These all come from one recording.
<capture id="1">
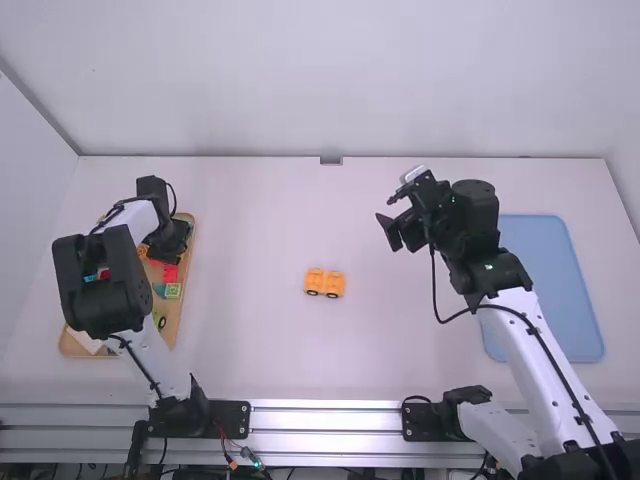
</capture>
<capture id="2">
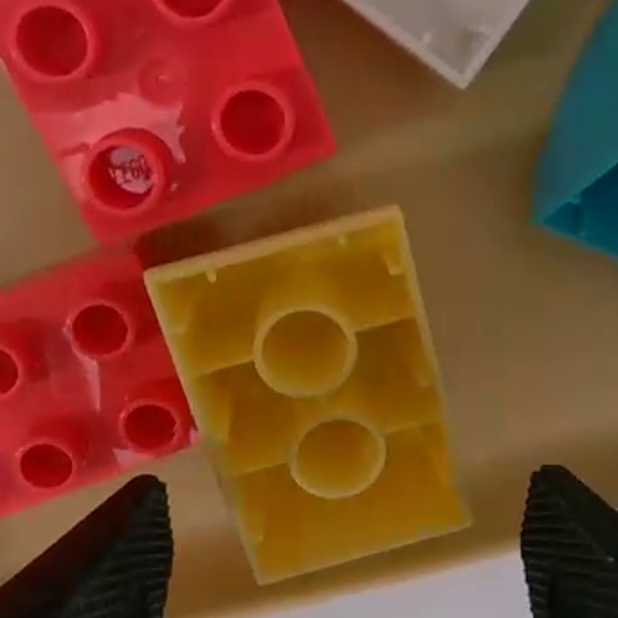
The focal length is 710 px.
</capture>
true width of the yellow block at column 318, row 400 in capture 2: 3.2 centimetres
